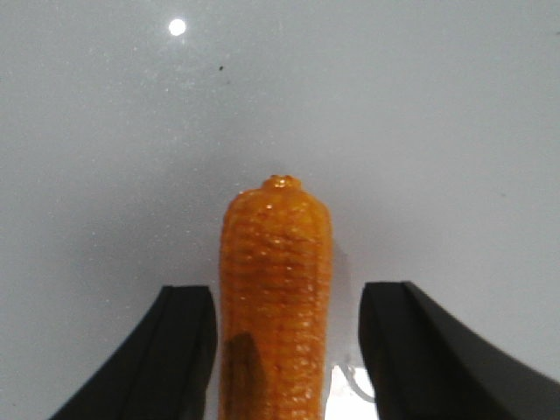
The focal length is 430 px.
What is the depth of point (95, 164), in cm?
20.4
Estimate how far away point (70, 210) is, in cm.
20.1
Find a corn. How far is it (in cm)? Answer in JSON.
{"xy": [276, 242], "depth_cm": 15.4}
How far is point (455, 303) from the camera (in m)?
0.194
